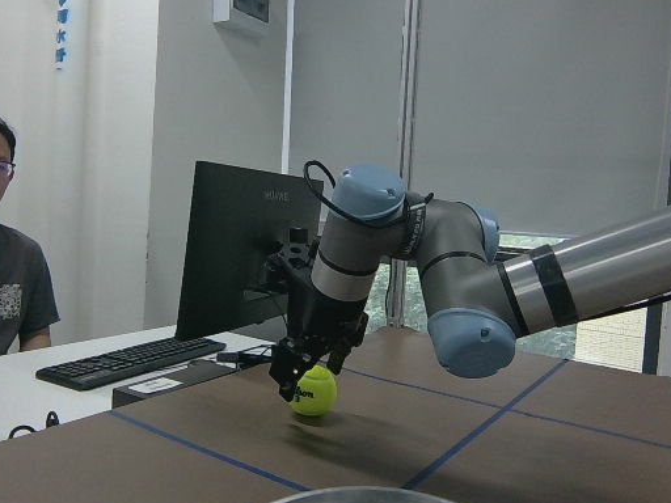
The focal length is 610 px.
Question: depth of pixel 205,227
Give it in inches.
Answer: Around 41.6 in.

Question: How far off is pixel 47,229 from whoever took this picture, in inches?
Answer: Around 97.5 in.

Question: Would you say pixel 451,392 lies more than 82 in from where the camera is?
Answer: No.

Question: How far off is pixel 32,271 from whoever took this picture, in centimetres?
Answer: Around 168.1 cm.

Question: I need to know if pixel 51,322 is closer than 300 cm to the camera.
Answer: Yes.

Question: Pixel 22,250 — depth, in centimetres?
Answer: Around 166.9 cm.

